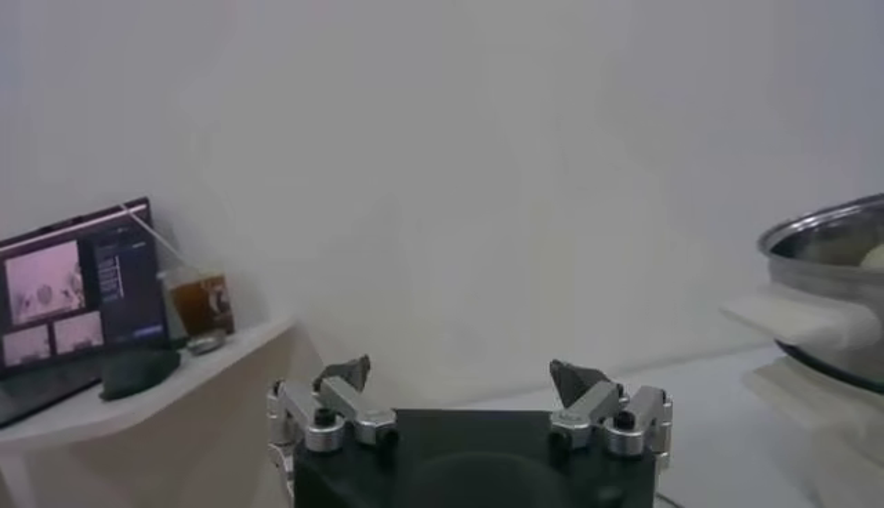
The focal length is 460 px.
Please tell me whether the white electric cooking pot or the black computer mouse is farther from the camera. The black computer mouse is the more distant one.
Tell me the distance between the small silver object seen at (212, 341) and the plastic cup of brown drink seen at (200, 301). 10.0 centimeters or so.
